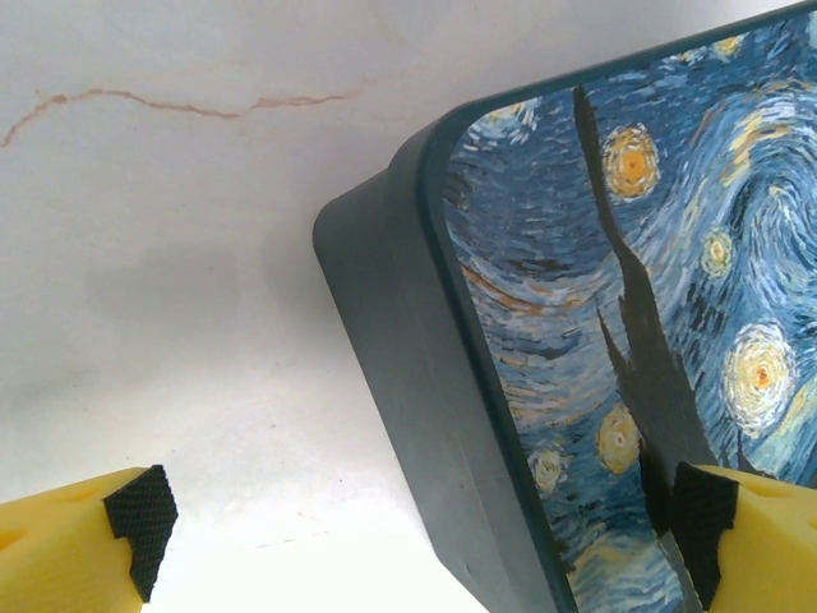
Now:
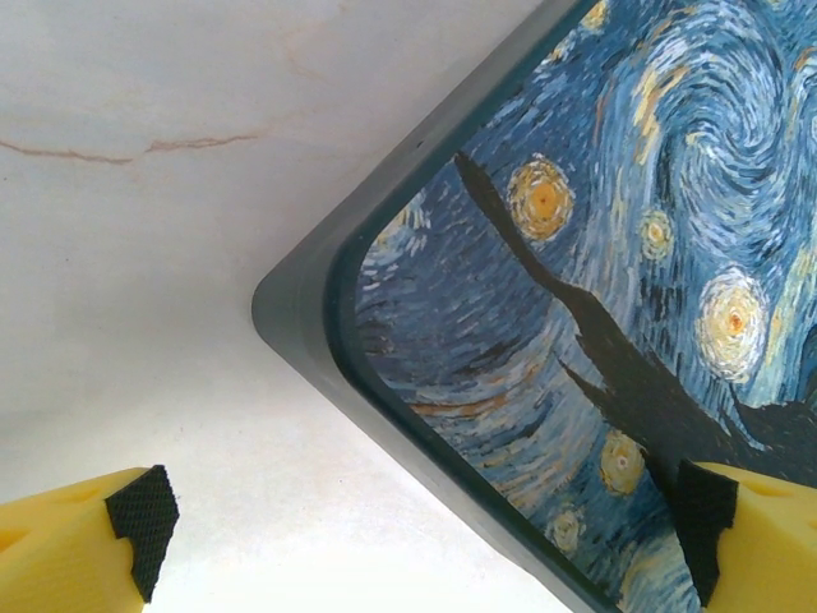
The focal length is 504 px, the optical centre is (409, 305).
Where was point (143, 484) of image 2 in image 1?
on the gripper
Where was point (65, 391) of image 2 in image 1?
[181, 323]
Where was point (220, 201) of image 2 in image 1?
[315, 156]
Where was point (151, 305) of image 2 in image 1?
[254, 250]
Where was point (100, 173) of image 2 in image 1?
[213, 125]
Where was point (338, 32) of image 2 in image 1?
out of view
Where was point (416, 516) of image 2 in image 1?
hidden
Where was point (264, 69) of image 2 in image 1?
[357, 33]
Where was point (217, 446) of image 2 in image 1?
[308, 382]
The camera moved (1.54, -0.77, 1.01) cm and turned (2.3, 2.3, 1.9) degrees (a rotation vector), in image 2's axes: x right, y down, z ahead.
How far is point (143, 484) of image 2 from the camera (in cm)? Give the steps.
Match in image 1: it moves with the camera, so can't triangulate
Depth by eye ≈ 8.6 cm
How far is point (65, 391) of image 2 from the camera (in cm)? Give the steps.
Match in image 1: (181, 323)
Lens distortion: small
Corrected for the turn = (181, 323) rotated by (-2.3, -2.3, -1.9) degrees = (157, 352)
Disparity in x = 157 − 65 = 92 px
Pixels from centre = 157 − 409 = -252 px
Depth = (focal length × move right − pixels from centre × move ahead) ÷ disparity = (504 × 1.54 − (-252) × 1.01) ÷ 92 = (776.16 − (-254.52)) ÷ 92 = 1030.68 ÷ 92 = 11.2 cm
